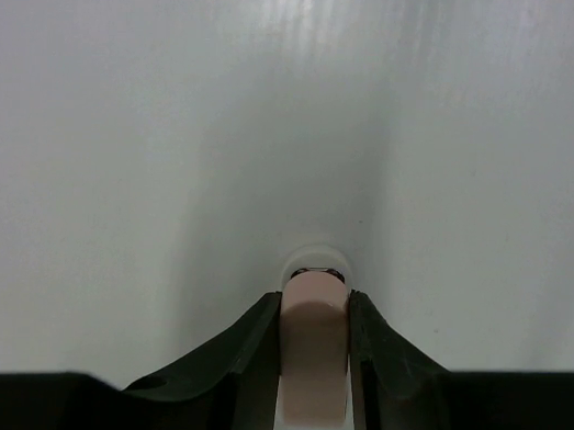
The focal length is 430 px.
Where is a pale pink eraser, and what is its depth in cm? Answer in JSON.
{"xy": [314, 360], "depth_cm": 13.3}
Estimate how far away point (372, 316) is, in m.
0.117
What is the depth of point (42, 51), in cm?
13.1
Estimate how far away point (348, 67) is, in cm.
13.9
